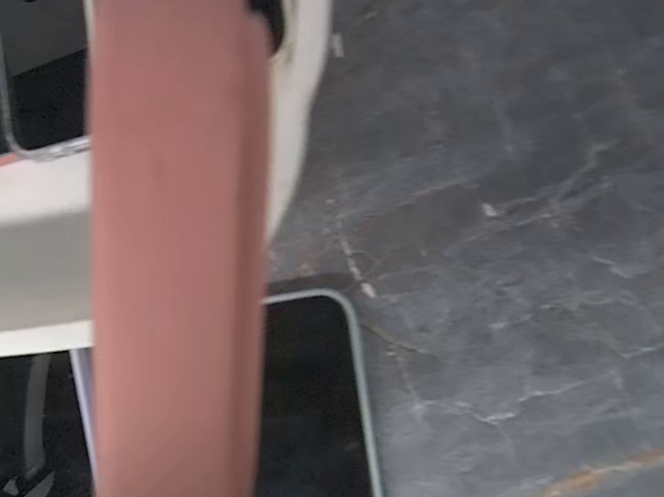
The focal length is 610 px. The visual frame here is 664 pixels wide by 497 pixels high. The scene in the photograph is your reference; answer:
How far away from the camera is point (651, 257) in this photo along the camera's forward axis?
0.241 meters

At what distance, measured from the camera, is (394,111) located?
25.5cm

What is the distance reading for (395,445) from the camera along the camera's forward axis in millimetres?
245

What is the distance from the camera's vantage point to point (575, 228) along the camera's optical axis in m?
0.245

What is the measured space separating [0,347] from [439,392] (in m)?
0.162

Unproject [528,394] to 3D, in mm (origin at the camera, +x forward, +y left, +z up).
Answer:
(241, -66, -50)

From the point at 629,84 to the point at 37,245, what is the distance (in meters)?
0.236

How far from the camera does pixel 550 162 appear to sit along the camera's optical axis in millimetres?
247

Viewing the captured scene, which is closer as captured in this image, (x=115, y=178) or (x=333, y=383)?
(x=115, y=178)

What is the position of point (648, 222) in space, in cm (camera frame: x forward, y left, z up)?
(24.2, -9.9, 0.5)

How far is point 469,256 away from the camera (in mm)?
248

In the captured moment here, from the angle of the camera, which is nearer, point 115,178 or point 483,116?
point 115,178

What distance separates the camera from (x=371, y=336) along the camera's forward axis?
0.249 metres

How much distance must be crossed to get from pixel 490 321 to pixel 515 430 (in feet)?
0.124

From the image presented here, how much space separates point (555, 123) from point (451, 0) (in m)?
0.055

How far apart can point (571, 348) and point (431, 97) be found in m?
0.097

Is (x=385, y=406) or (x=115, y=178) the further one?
(x=385, y=406)

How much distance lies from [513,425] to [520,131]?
0.097m

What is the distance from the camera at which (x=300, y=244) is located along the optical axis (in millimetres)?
256

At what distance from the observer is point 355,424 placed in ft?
0.784

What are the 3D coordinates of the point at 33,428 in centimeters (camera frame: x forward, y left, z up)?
(25.8, 14.0, -7.9)
